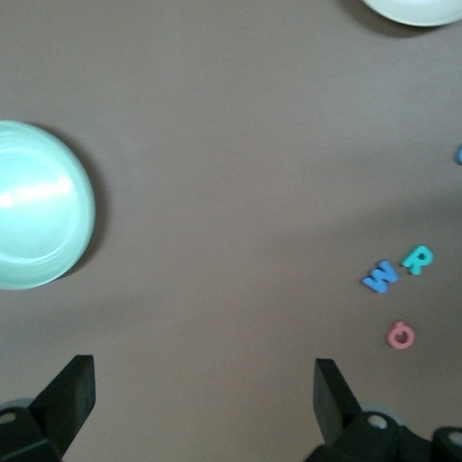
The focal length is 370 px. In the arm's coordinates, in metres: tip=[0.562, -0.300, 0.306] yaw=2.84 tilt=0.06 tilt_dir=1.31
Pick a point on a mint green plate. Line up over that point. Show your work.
Mint green plate: at (8, 201)
Where the gripper would land: (219, 246)
Gap right in the image ≈ -0.260 m
Gap up in the image ≈ 0.064 m
Image right, in the arm's axes = (cos(yaw), sin(yaw)) = (cos(2.84), sin(2.84)) = (-0.955, 0.297)
Image up, in the arm's axes = (-sin(yaw), cos(yaw)) = (-0.297, -0.955)
Move = gap right × image right + gap up × image up = -0.260 × (-0.955, 0.297) + 0.064 × (-0.297, -0.955) = (0.229, -0.138) m
Goal = tip + move = (0.562, -0.300) + (0.229, -0.138) = (0.791, -0.438) m
Distance to move = √(0.229² + (-0.138)²) = 0.267 m
Already lined up (within 0.02 m)? 0.267 ≥ 0.02, so no
